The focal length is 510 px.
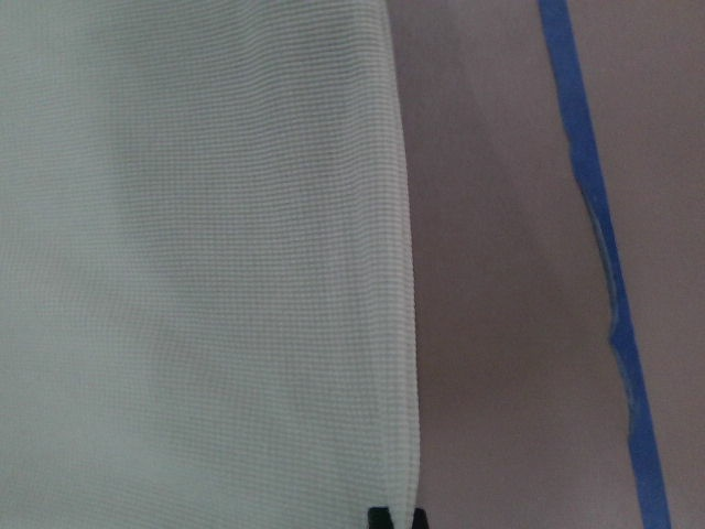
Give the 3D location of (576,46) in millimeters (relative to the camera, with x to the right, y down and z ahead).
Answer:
(81, -79, 185)

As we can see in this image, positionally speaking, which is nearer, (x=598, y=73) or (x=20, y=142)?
(x=598, y=73)

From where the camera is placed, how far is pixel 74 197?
0.212 m

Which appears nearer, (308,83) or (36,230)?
(308,83)

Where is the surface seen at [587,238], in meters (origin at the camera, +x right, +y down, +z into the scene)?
(0.087, -0.009, 0.189)

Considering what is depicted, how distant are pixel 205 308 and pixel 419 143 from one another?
0.104 m

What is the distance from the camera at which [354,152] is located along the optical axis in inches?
7.02

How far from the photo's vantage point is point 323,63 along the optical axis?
0.598ft

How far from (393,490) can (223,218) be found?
11.4 centimetres

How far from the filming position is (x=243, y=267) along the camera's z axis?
193mm

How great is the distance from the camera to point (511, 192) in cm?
19.2

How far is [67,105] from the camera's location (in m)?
0.210

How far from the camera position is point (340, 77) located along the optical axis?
7.10 inches

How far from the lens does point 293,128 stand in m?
0.188

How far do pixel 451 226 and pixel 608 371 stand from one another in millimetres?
80

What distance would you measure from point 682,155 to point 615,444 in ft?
0.360

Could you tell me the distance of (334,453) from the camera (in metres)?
0.177

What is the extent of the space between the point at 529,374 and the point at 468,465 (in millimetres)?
44

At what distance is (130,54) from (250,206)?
80 millimetres

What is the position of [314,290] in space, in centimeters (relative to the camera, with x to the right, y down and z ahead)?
(-1.4, 1.0, 18.6)

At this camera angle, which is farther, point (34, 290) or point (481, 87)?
point (34, 290)
